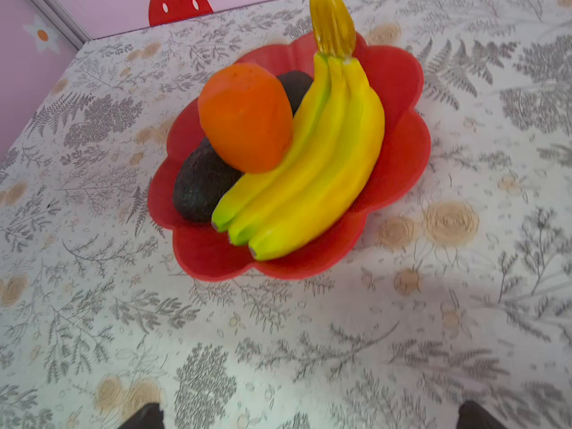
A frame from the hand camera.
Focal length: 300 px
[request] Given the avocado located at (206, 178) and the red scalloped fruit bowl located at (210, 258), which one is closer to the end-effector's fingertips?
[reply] red scalloped fruit bowl
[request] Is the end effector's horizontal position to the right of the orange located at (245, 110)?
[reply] yes
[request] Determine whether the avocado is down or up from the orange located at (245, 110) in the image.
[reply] down
